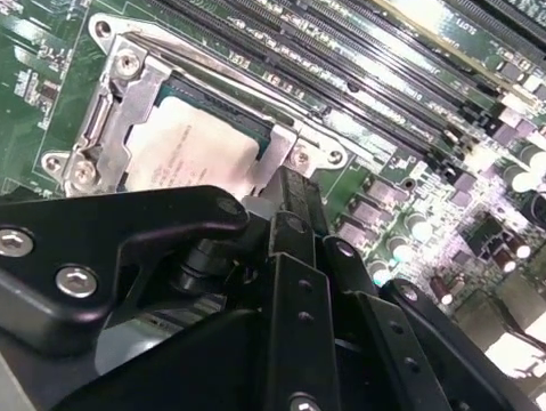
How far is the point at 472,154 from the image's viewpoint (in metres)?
0.160

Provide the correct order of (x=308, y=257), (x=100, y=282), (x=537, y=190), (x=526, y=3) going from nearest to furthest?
(x=100, y=282) → (x=308, y=257) → (x=526, y=3) → (x=537, y=190)

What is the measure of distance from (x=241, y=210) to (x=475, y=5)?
0.102 metres

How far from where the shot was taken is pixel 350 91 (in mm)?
164

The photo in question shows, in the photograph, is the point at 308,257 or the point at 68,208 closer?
the point at 68,208

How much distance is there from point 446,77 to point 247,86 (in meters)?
0.071

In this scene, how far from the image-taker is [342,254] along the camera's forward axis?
125 millimetres

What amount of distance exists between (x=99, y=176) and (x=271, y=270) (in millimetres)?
106

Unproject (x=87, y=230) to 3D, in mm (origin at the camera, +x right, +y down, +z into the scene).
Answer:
(-33, 4, 80)

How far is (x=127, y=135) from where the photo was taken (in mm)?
164

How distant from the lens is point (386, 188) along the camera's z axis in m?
0.175

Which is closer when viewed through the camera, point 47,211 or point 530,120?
point 47,211

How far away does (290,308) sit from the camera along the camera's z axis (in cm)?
8.3

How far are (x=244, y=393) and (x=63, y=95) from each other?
0.139m

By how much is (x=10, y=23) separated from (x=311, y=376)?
6.15 inches

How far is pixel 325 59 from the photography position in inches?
6.27

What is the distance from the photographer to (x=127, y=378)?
0.207 ft

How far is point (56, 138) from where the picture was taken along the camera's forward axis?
17.2 centimetres

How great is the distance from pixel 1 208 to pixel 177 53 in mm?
99

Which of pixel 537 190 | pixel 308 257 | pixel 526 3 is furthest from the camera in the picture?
pixel 537 190

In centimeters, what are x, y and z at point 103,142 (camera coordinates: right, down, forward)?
(-6.3, -2.3, 16.6)

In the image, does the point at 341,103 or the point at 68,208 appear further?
the point at 341,103

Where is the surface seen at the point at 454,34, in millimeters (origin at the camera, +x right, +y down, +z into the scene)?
(62, -59, 157)
